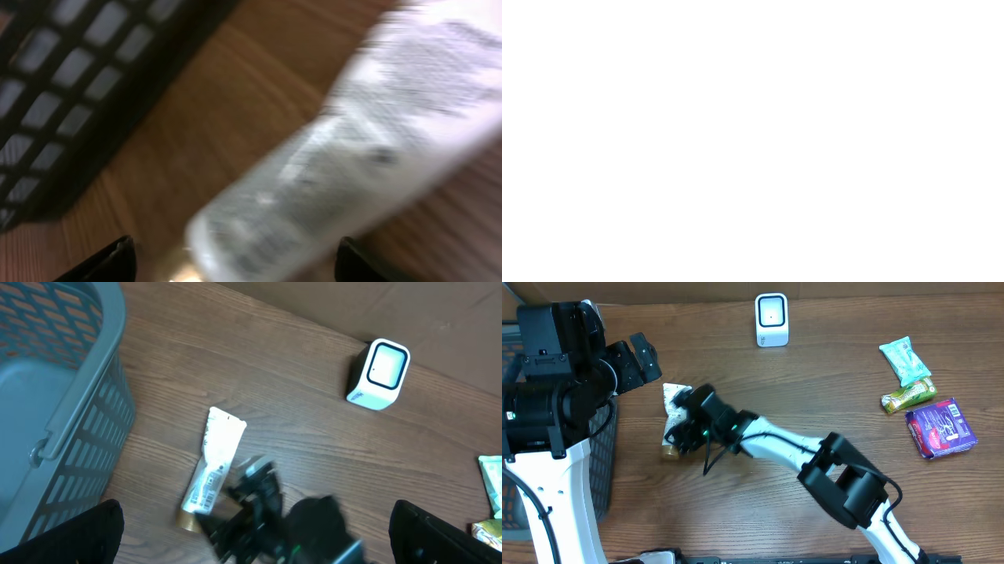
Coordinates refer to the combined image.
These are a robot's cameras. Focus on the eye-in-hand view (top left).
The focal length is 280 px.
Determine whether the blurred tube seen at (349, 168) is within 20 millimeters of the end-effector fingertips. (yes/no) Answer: No
